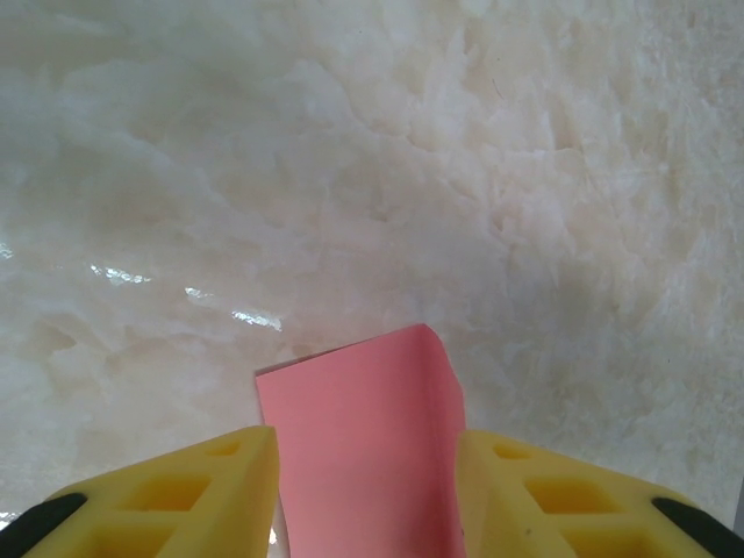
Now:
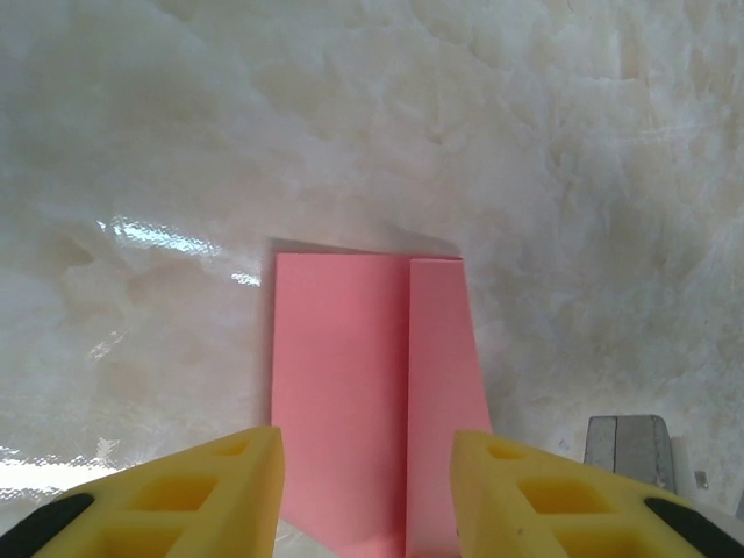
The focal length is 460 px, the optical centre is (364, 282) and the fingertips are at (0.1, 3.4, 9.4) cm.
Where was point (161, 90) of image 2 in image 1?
[134, 199]
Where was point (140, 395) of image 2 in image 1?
[117, 459]
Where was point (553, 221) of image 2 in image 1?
[500, 279]
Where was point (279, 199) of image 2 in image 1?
[239, 281]
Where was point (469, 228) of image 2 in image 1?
[417, 292]
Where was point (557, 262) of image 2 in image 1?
[507, 315]
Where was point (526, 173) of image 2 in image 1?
[469, 239]
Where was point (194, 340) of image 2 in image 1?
[165, 406]
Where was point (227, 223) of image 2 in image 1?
[192, 305]
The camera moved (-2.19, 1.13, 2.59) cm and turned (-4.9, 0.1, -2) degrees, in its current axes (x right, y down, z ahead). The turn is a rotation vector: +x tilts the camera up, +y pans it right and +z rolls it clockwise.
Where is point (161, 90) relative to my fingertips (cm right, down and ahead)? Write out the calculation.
Match in image 1: (134, 199)
Lens distortion: small
With the camera's turn undone = (134, 199) rotated by (4.9, -0.1, 2) degrees = (132, 149)
Disparity in y = 149 - 90 = 59 px
Pixels from centre = 149 - 282 = -133 px
Depth = (focal length · move down - pixels from centre · move ahead) / disparity = (460 · 1.13 - (-133) · 2.59) / 59 = (519.8 - (-344.47)) / 59 = 864.27 / 59 = 14.6 cm
Right of the camera = (x - centre x) · depth / focal length = (161 - 364) · 14.6 / 460 = -6.4 cm
Down from the camera = (y - centre y) · depth / focal length = (90 - 282) · 14.6 / 460 = -6.1 cm
Offset = (right, down, depth) - fingertips = (-6.4, -6.1, 14.6) - (0.1, 3.4, 9.4) = (-6.5, -9.5, 5.2) cm
Is that point where the fingertips would close? no
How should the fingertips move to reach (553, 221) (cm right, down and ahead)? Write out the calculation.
Match in image 1: (500, 279)
Lens distortion: small
With the camera's turn undone = (500, 279) rotated by (4.9, -0.1, 2) degrees = (500, 244)
Disparity in x = 500 - 553 = -53 px
Pixels from centre = 500 - 364 = 136 px
Depth = (focal length · move right - pixels from centre · move ahead) / disparity = (460 · (-2.19) - 136 · 2.59) / (-53) = (-1007.4 - 352.24) / (-53) = -1359.64 / (-53) = 25.7 cm
Right of the camera ≈ 10.7 cm
Down from the camera ≈ -3.5 cm
Offset = (right, down, depth) - fingertips = (10.7, -3.5, 25.7) - (0.1, 3.4, 9.4) = (10.6, -6.9, 16.3) cm
Is that point where the fingertips would close? no
